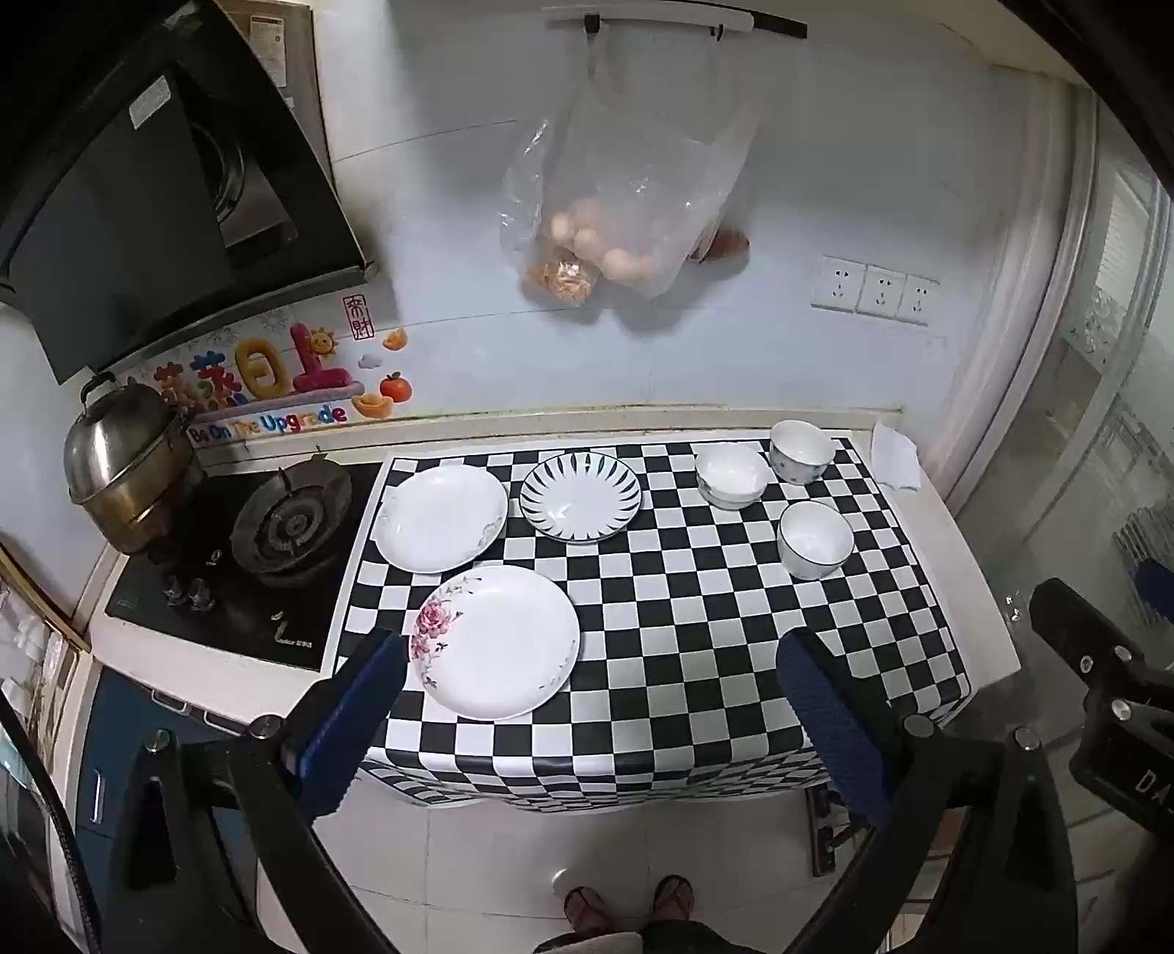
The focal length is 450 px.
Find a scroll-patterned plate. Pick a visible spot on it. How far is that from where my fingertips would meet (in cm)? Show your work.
Where the fingertips would meet: at (589, 615), depth ≈ 13.1 cm
Scroll-patterned plate: at (585, 494), depth ≈ 67.5 cm
Ahead = object depth − fingertip depth = 67.5 − 13.1 = 54.4 cm
Right of the fingertips ≈ -0.8 cm
Down from the fingertips ≈ -4.0 cm
Total distance = √(ahead² + right² + down²) = √(54.4² + (-0.8)² + (-4.0)²) = 54.6 cm
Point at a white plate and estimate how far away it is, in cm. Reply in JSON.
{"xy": [495, 634], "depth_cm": 51.8}
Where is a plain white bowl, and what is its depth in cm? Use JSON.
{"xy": [817, 541], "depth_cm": 56.9}
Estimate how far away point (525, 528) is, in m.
0.636
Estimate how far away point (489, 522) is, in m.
0.642
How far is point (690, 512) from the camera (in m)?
0.644
